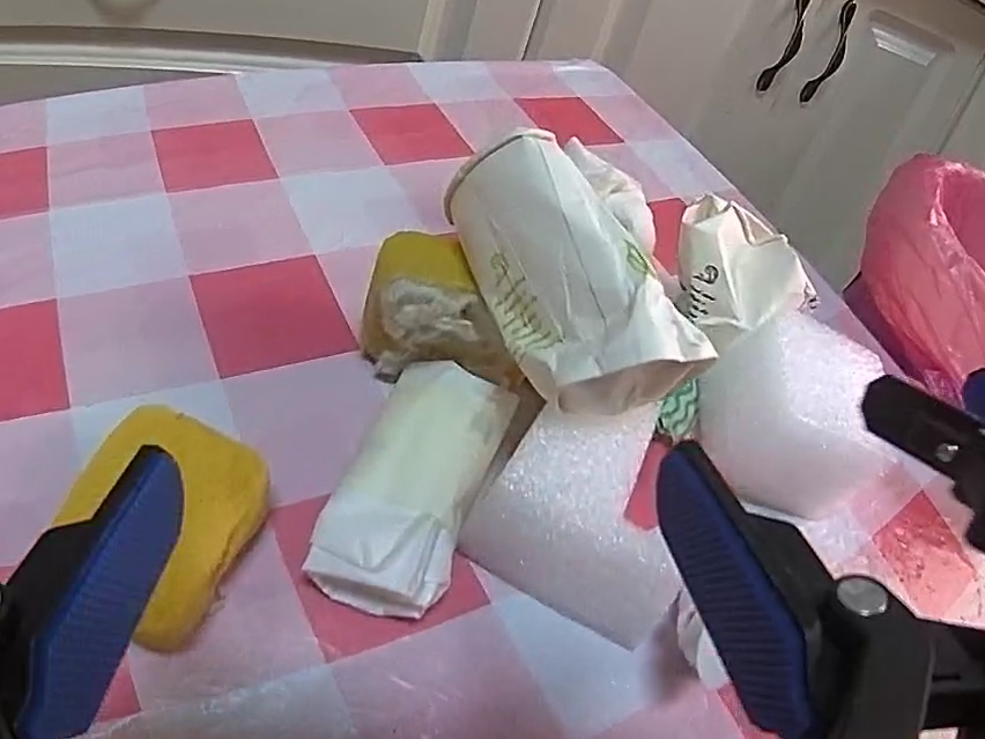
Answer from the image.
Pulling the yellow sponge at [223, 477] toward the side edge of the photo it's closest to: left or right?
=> left
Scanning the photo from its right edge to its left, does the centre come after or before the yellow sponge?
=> before
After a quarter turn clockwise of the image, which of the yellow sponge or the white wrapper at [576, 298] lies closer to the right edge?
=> the white wrapper
